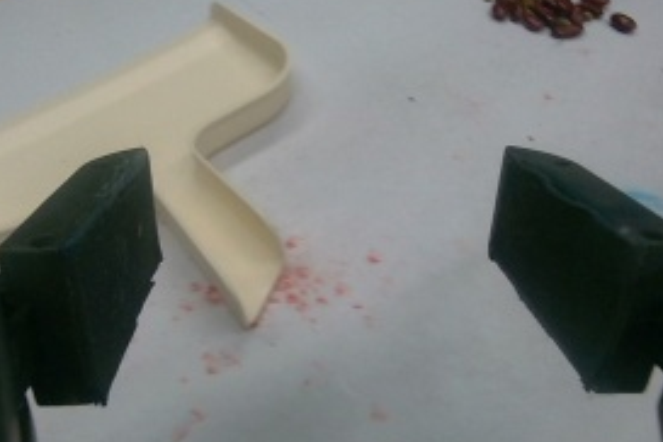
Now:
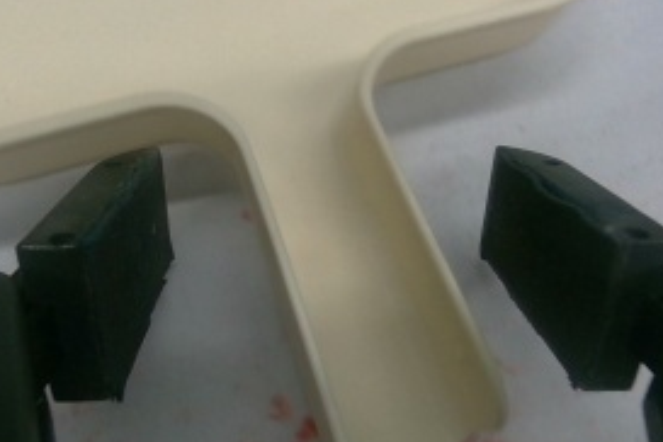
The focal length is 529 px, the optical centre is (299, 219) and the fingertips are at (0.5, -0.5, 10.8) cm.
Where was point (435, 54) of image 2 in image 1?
[232, 129]
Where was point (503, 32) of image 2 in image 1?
[258, 109]
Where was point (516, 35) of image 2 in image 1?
[270, 108]
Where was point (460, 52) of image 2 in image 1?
[242, 124]
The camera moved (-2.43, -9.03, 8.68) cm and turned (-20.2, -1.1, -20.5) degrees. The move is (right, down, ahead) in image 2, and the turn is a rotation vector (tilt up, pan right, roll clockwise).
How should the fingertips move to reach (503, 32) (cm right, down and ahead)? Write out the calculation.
In image 1: (258, 109)
Lens distortion: small
Corrected for the turn = (258, 109) rotated by (20.2, 1.1, 20.5) degrees = (347, -114)
Disparity in x = 347 - 503 = -156 px
Pixels from centre = 347 - 299 = 48 px
Depth = (focal length * move right - pixels from centre * move ahead) / disparity = (529 * (-2.43) - 48 * 8.68) / (-156) = (-1285.47 - 416.64) / (-156) = -1702.11 / (-156) = 10.9 cm
Right of the camera = (x - centre x) * depth / focal length = (503 - 299) * 10.9 / 529 = 4.2 cm
Down from the camera = (y - centre y) * depth / focal length = (32 - 219) * 10.9 / 529 = -3.9 cm
From the fingertips = (right, down, depth) - fingertips = (4.2, -3.9, 10.9) - (0.5, -0.5, 10.8) = (3.7, -3.4, 0.1) cm
Between the fingers? no
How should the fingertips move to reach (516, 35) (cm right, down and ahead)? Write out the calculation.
In image 1: (270, 108)
Lens distortion: small
Corrected for the turn = (270, 108) rotated by (20.2, 1.1, 20.5) degrees = (360, -110)
Disparity in x = 360 - 516 = -156 px
Pixels from centre = 360 - 299 = 61 px
Depth = (focal length * move right - pixels from centre * move ahead) / disparity = (529 * (-2.43) - 61 * 8.68) / (-156) = (-1285.47 - 529.48) / (-156) = -1814.95 / (-156) = 11.6 cm
Right of the camera = (x - centre x) * depth / focal length = (516 - 299) * 11.6 / 529 = 4.8 cm
Down from the camera = (y - centre y) * depth / focal length = (35 - 219) * 11.6 / 529 = -4.0 cm
From the fingertips = (right, down, depth) - fingertips = (4.8, -4.0, 11.6) - (0.5, -0.5, 10.8) = (4.3, -3.5, 0.8) cm
Between the fingers? no
